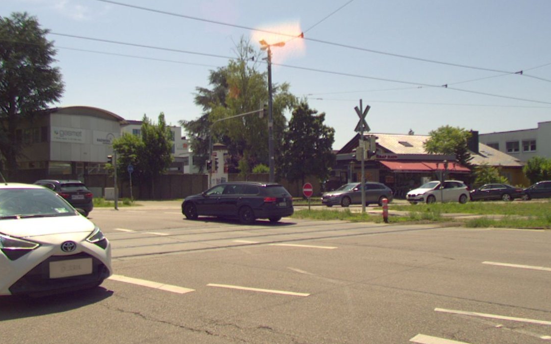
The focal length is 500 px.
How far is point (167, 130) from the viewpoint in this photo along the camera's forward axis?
46.6 metres

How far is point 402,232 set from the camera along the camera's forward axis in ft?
47.9

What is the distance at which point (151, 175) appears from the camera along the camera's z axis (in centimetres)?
4446

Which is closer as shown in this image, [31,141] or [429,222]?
[429,222]

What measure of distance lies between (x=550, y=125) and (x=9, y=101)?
214 ft

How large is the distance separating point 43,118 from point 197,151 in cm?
2393

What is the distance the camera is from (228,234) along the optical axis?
1463 cm

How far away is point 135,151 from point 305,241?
34.6 m

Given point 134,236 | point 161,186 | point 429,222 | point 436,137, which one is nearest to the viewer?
point 134,236

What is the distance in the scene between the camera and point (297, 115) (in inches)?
1650

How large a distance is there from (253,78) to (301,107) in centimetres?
537

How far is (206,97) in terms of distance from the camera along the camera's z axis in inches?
2787

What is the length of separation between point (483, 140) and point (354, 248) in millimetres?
73294

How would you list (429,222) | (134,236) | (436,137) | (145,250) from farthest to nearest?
1. (436,137)
2. (429,222)
3. (134,236)
4. (145,250)

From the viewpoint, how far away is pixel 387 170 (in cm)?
4987

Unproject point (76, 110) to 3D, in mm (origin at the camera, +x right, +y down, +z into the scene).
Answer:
(-21143, -6374, 52005)

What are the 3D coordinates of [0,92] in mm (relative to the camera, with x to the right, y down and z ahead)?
(-28654, -8041, 50352)

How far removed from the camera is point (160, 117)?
1813 inches

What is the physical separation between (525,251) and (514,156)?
227 ft

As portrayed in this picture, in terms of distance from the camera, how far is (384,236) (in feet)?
43.3

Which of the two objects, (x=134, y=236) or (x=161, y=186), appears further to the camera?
(x=161, y=186)

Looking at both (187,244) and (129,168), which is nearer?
(187,244)

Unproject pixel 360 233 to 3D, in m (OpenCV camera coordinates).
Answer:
(2.41, 1.69, 14.47)
